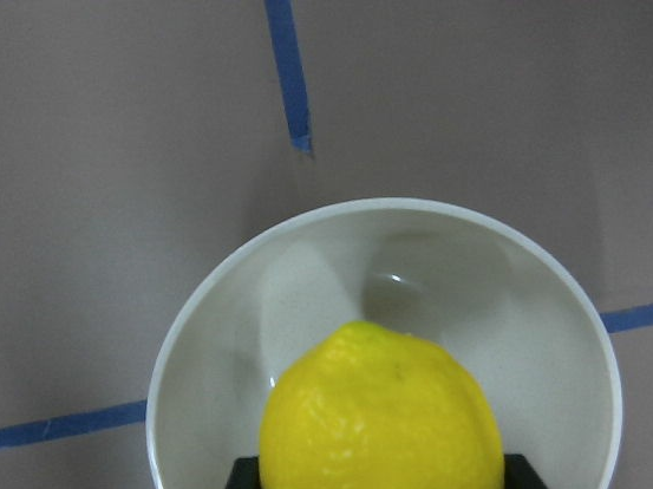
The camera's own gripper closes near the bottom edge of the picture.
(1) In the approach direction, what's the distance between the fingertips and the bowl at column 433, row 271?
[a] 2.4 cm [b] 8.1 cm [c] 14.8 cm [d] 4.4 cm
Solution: [b] 8.1 cm
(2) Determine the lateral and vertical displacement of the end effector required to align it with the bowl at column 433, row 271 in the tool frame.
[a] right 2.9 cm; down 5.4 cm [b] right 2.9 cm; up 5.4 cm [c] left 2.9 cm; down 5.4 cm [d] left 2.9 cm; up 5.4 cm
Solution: [b] right 2.9 cm; up 5.4 cm
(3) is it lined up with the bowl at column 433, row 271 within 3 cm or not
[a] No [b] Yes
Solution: [a] No
